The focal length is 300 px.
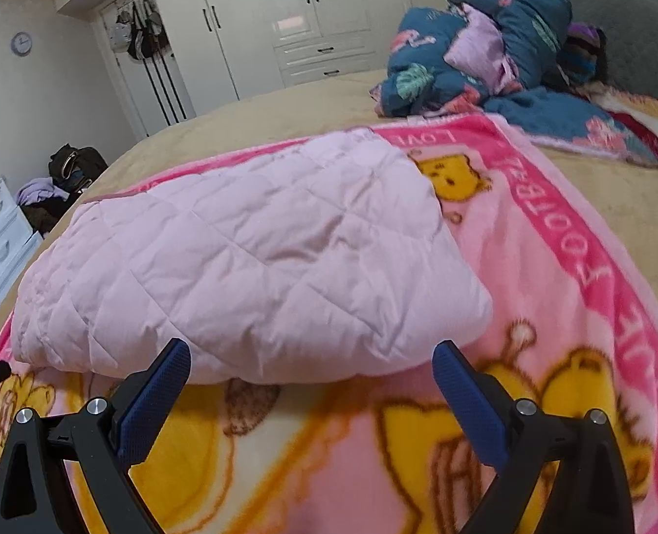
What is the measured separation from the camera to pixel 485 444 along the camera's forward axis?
0.065 meters

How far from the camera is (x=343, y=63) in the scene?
2.060 meters

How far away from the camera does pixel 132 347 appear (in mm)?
192

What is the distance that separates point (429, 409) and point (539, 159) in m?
0.450

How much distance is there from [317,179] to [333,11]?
242.9cm

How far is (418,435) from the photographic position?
17.8 centimetres

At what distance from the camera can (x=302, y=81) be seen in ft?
7.008

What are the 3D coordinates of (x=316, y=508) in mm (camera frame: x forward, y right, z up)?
(149, -5, -158)

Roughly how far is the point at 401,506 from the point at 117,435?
172mm

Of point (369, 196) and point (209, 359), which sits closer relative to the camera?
point (209, 359)

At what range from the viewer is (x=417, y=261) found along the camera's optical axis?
0.192m

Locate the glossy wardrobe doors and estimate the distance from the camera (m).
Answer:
[295, 3], 1.648 m

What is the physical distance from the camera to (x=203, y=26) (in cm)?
165.2

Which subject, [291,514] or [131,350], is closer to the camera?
[291,514]

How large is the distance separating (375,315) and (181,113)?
338.3 centimetres

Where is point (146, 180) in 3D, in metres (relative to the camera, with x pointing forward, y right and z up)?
(0.648, -0.468, 0.224)

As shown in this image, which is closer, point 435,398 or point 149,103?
point 435,398

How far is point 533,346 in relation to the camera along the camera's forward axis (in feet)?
0.628
